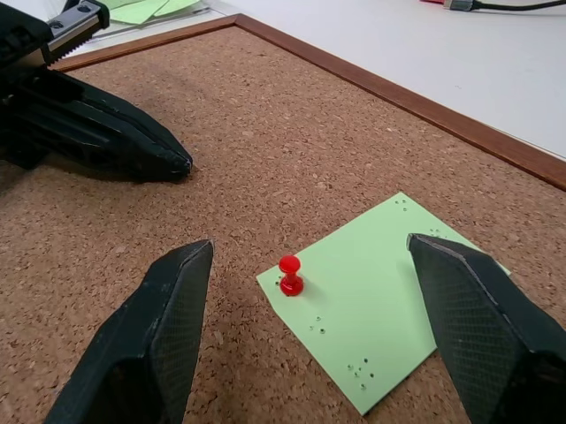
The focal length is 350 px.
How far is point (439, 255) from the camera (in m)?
0.09
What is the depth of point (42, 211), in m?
0.15
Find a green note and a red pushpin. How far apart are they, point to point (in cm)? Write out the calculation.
Green note: pixel (381, 283), depth ≈ 11.9 cm
Red pushpin: pixel (290, 276), depth ≈ 11.2 cm
Offset across the image ≈ 3.2 cm
Depth offset = 11.9 − 11.2 = 0.7 cm
Straight-line distance = √(offset across the image² + depth offset²) = √(3.2² + 0.7²) = 3.3 cm
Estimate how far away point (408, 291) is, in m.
0.12
